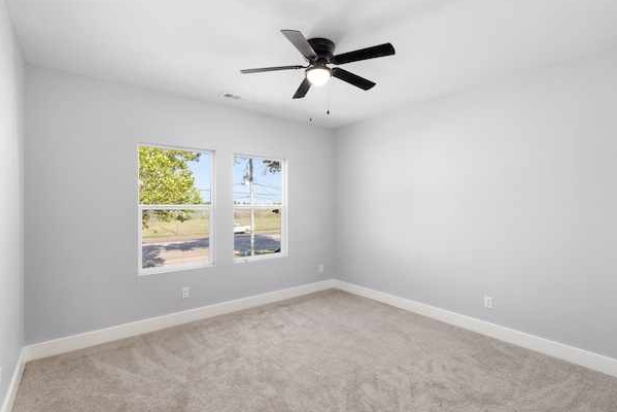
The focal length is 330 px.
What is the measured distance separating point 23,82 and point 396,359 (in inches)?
160

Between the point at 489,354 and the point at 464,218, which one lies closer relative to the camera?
the point at 489,354

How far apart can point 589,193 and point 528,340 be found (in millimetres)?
1469

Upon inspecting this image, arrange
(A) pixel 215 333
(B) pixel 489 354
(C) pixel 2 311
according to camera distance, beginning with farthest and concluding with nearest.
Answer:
(A) pixel 215 333, (B) pixel 489 354, (C) pixel 2 311

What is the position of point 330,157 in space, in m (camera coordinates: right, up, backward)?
(0.36, 0.80, -5.30)

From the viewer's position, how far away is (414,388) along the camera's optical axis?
244 centimetres

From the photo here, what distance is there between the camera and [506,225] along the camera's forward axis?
3264 millimetres

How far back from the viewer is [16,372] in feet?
8.42

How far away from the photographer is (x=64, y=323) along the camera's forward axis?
3.11 metres

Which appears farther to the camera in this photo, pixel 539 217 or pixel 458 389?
pixel 539 217

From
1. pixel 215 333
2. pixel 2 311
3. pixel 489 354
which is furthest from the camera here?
pixel 215 333

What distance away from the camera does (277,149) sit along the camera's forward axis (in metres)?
4.70

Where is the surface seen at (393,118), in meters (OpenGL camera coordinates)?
(1.16, 1.18, -4.39)

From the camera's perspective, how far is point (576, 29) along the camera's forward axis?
2.34 metres

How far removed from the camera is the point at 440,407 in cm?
222

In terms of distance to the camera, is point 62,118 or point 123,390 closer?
point 123,390

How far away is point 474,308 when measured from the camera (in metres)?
3.52

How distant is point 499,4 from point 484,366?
2771mm

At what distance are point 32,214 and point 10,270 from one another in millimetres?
803

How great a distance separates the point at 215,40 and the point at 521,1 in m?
2.15

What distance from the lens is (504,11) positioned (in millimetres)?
2149

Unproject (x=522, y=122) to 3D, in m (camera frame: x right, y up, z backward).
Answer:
(2.10, 0.82, -3.13)

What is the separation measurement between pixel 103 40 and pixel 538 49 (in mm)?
3505
